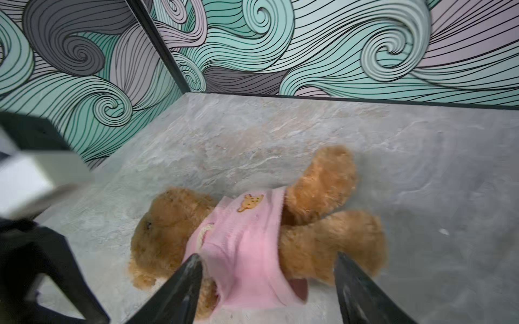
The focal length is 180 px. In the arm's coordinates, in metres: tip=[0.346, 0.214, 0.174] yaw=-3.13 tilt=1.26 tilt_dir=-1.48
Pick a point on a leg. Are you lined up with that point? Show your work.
Leg: at (321, 190)
Spot straight below the gripper: (293, 302)
Offset right in the image: about 0.047 m
Offset up in the image: about 0.098 m
Image right, in the arm's axes = (cos(yaw), sin(yaw)) = (cos(-3.13), sin(-3.13)) = (-1.000, -0.012)
Image up, in the arm's axes = (-sin(yaw), cos(yaw)) = (0.012, -1.000)
Move = offset right * image right + offset up * image up = 0.047 * (-1.000, -0.012) + 0.098 * (0.012, -1.000) = (-0.046, -0.099) m
Target = tip + move = (0.346, 0.214) + (-0.046, -0.099) = (0.300, 0.115) m
Length of the move = sqrt((-0.046)^2 + (-0.099)^2) = 0.109 m
Lined up (within 0.02 m)? 0.109 >= 0.02, so no
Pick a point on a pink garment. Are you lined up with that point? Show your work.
Pink garment: at (238, 250)
Spot straight below the gripper: (293, 302)
Offset right in the image: about -0.047 m
Offset up in the image: about 0.038 m
Image right, in the arm's axes = (cos(yaw), sin(yaw)) = (cos(-3.13), sin(-3.13)) = (-1.000, -0.012)
Image up, in the arm's axes = (-sin(yaw), cos(yaw)) = (0.012, -1.000)
Move = offset right * image right + offset up * image up = -0.047 * (-1.000, -0.012) + 0.038 * (0.012, -1.000) = (0.047, -0.037) m
Target = tip + move = (0.346, 0.214) + (0.047, -0.037) = (0.393, 0.177) m
Length of the move = sqrt(0.047^2 + (-0.037)^2) = 0.060 m
Lined up (within 0.02 m)? 0.060 >= 0.02, so no
